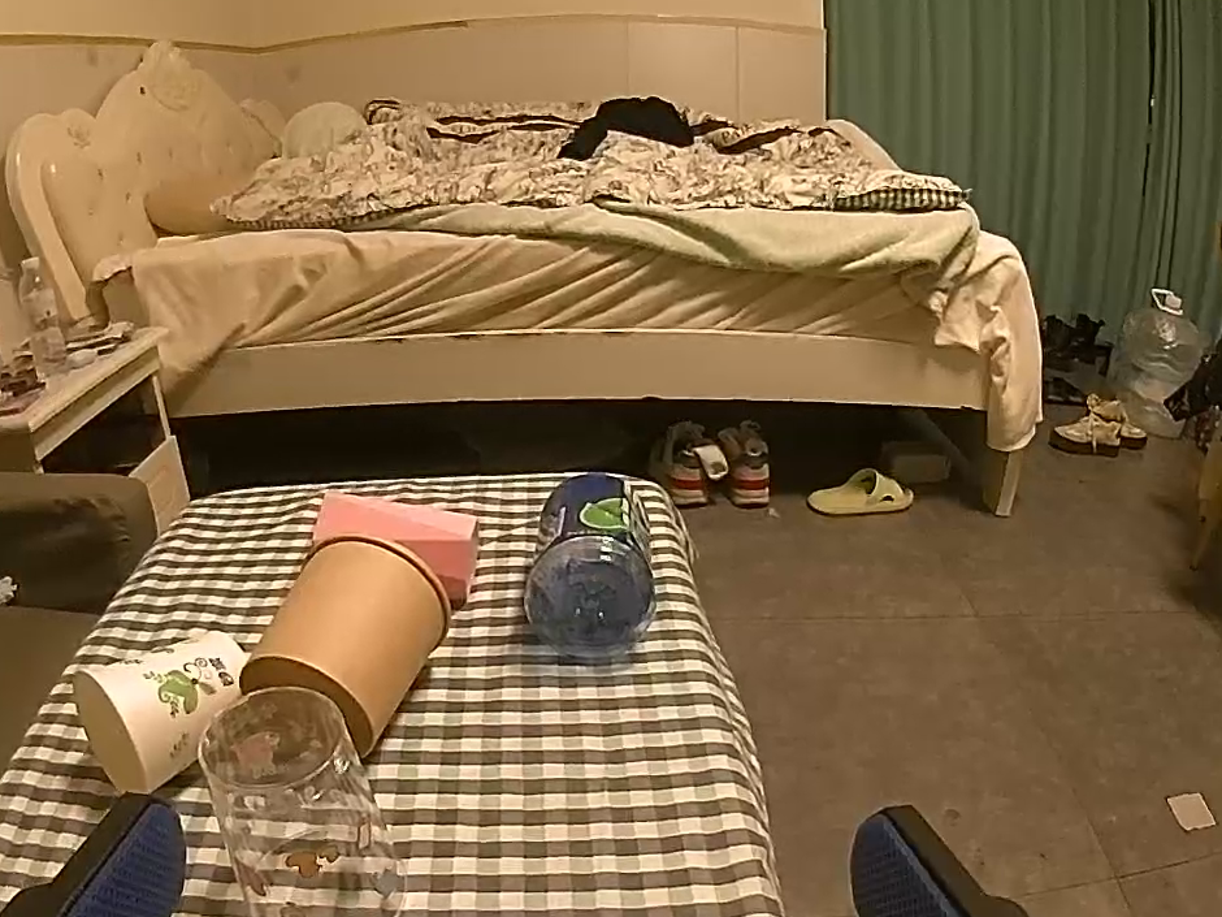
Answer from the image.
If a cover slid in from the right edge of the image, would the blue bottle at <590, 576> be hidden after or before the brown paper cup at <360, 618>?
before
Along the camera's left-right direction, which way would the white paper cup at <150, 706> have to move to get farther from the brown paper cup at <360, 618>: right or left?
left
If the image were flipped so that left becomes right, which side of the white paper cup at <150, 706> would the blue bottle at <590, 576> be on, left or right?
left
